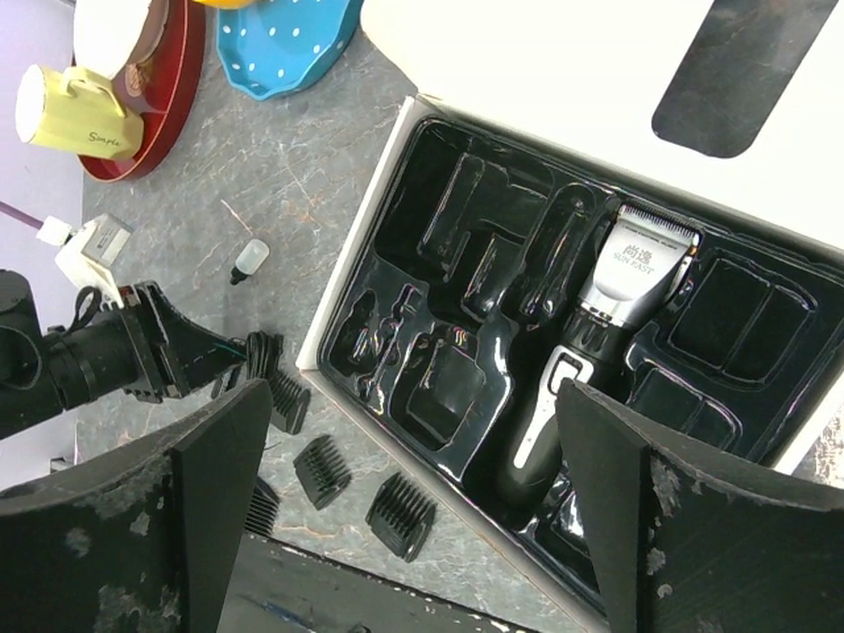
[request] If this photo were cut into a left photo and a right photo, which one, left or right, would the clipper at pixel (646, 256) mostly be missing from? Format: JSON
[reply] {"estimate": "left"}
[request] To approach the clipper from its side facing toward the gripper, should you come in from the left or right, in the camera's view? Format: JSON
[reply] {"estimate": "left"}
